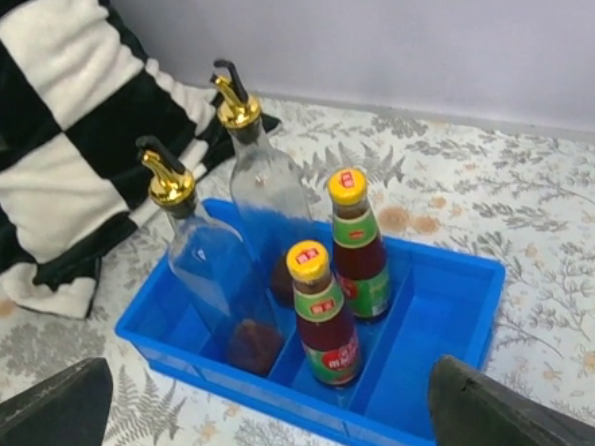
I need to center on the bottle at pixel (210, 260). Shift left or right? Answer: I'm going with left.
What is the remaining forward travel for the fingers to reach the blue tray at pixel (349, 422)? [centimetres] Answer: Around 15.0 centimetres to go.
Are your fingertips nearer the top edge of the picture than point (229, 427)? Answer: Yes.
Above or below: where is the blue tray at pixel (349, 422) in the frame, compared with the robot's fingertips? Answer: The blue tray at pixel (349, 422) appears below the robot's fingertips in the frame.
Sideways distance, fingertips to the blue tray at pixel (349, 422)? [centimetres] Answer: Approximately 6.8 centimetres to the right.
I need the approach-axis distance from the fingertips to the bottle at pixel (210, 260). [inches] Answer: Still 9.7 inches.
